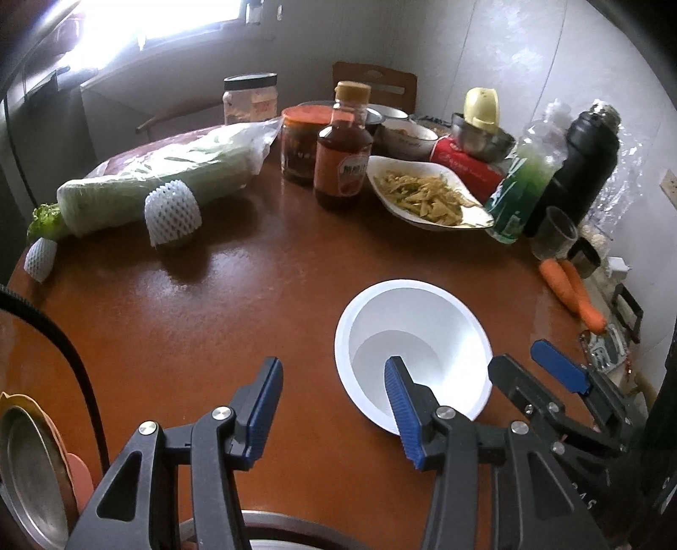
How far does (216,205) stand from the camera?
0.945 ft

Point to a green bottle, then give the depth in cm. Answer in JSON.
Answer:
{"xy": [525, 186], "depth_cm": 24.8}

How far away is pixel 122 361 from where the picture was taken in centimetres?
16.5

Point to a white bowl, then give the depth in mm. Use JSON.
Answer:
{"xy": [413, 339], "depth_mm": 207}

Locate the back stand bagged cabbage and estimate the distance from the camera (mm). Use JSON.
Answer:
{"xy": [169, 178], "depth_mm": 216}

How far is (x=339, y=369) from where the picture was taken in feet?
0.455

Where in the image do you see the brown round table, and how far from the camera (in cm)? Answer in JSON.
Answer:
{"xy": [212, 317], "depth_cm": 20.4}

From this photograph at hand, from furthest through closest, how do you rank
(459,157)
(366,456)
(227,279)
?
(459,157)
(227,279)
(366,456)

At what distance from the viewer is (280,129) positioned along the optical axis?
0.265 meters

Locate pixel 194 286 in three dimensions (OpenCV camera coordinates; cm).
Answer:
(-13.4, -0.9, 21.9)

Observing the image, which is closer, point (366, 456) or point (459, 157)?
point (366, 456)

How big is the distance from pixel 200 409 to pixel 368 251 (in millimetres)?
218

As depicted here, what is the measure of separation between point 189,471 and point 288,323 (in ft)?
0.478

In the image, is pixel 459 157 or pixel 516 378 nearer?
pixel 516 378

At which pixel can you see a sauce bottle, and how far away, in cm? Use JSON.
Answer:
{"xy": [343, 165], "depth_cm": 25.5}

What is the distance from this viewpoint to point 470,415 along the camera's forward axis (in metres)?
0.129

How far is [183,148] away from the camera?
0.794 feet

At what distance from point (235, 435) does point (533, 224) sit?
1.503ft

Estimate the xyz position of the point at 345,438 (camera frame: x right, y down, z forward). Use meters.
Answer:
(0.007, 0.101, 0.165)

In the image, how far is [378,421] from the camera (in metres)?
0.124

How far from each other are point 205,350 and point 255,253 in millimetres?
111

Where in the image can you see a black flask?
(584,161)

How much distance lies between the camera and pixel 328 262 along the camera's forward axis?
256 mm
